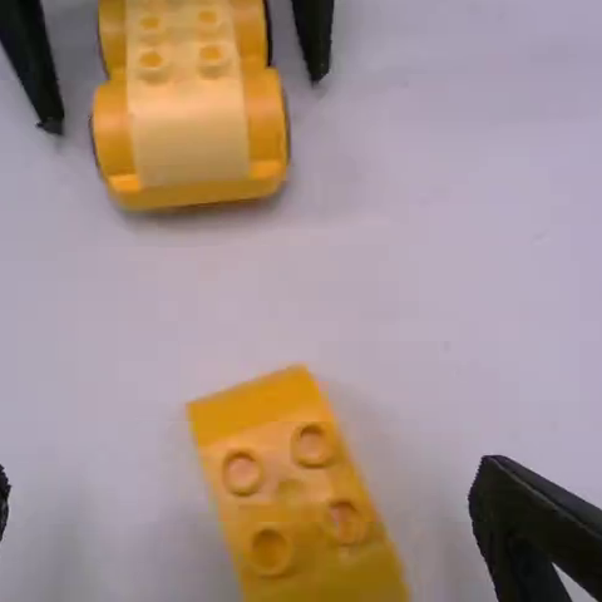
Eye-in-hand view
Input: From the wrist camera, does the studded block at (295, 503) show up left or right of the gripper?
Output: right
